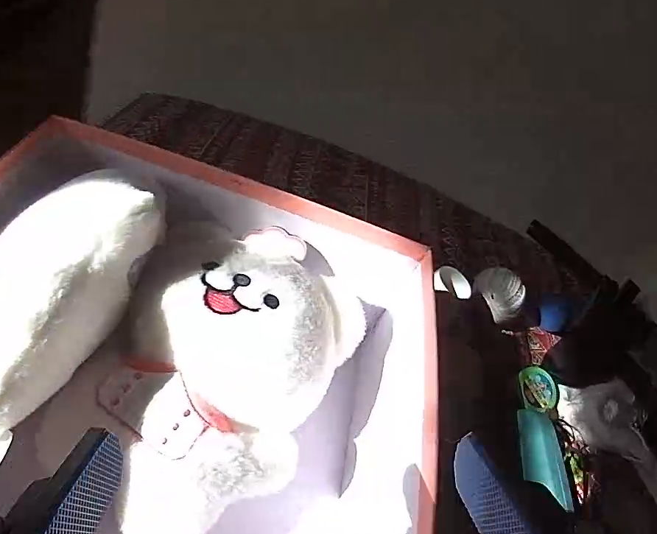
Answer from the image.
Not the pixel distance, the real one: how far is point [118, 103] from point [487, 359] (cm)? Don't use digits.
Seventy-six centimetres.

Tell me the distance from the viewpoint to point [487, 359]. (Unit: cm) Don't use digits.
Forty-eight centimetres.

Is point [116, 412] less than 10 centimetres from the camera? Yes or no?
No.

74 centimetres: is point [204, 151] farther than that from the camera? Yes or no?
No.

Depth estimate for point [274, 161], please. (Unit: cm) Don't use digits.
Fifty-eight centimetres.

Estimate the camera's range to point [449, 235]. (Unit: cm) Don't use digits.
Sixty-two centimetres.

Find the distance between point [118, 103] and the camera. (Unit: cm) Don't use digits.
Seventy-six centimetres.

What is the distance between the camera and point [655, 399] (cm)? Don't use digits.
Forty-seven centimetres.

